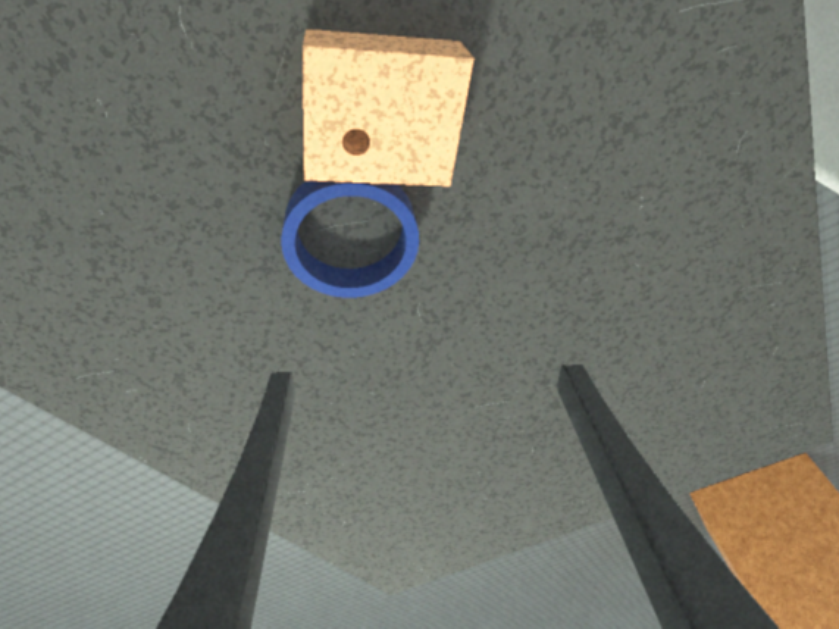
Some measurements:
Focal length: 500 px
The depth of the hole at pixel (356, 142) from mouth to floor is 1.7 cm.
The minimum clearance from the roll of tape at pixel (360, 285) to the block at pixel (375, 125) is 0.7 cm.
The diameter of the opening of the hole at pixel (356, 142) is 1.6 cm.
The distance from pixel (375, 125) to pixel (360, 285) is 12.7 cm.
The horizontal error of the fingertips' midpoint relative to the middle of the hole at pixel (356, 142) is 1.7 cm.
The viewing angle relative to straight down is 43°.
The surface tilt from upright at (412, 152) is 90°.
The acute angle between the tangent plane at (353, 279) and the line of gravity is 1°.
